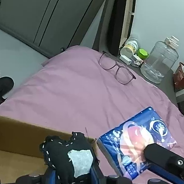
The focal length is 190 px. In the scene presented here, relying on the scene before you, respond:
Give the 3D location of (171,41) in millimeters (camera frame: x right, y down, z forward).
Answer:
(345, -228, 754)

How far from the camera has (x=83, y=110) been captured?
455mm

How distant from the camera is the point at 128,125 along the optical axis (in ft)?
0.600

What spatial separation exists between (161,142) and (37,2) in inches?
52.42

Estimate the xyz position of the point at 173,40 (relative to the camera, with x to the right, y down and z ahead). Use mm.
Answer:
(359, -238, 763)

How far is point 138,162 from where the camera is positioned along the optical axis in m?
0.162

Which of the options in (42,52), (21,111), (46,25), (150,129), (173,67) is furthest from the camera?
(42,52)

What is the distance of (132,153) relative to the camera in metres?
0.166

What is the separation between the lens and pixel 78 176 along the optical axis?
0.127 meters

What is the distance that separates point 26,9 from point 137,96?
3.633 feet

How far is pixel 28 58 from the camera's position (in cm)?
130.3

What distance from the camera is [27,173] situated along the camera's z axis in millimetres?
279

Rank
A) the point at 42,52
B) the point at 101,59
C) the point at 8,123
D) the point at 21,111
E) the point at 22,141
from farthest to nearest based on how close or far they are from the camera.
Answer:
the point at 42,52, the point at 101,59, the point at 21,111, the point at 22,141, the point at 8,123

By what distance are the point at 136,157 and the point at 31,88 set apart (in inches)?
12.75

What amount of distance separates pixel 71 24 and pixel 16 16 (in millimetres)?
475

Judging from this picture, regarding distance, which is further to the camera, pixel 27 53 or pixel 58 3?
pixel 27 53

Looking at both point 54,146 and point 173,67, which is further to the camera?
point 173,67

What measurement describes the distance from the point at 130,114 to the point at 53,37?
3.250 ft

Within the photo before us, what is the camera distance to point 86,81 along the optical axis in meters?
0.528

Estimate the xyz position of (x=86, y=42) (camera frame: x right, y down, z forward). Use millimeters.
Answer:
(-32, -340, 1262)

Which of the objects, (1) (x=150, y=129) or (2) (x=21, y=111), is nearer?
(1) (x=150, y=129)

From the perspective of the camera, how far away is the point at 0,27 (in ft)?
4.578

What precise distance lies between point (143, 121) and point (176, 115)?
51.7 cm
